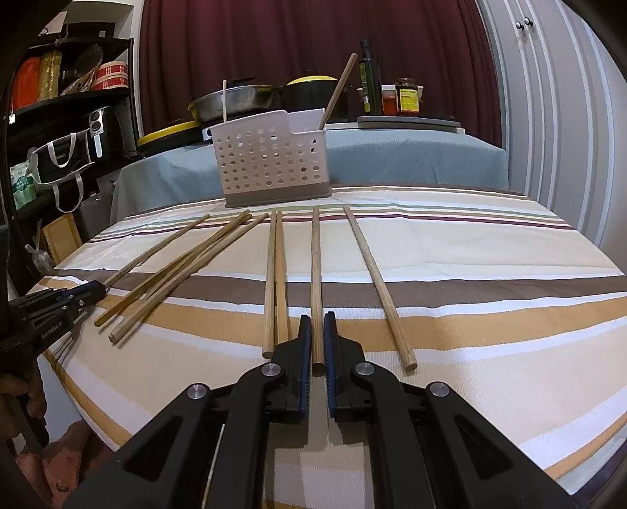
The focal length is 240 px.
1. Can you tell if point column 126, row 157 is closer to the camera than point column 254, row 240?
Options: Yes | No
No
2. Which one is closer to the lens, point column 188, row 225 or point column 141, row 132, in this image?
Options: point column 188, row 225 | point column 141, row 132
point column 188, row 225
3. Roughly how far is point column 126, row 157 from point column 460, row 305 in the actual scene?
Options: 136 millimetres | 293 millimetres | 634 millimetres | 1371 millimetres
1371 millimetres
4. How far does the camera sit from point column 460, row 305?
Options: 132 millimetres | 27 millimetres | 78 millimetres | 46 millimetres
132 millimetres
